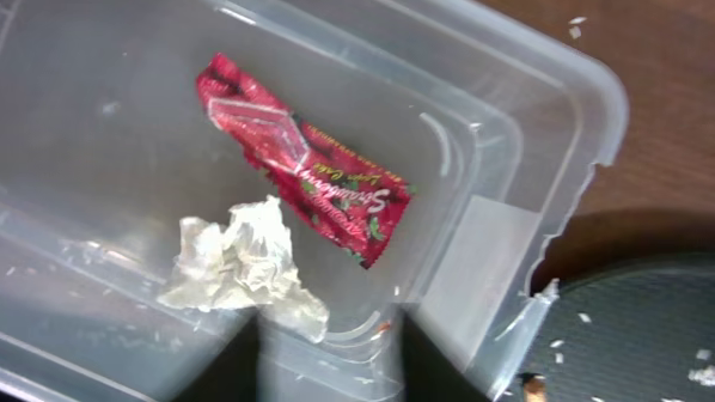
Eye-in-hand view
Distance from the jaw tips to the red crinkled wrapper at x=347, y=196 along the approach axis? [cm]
11.9 cm
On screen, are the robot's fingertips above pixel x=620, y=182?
No
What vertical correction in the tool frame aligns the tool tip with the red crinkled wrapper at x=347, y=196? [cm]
2.7 cm down
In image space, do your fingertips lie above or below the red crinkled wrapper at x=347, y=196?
Below
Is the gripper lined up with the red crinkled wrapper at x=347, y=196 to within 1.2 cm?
No
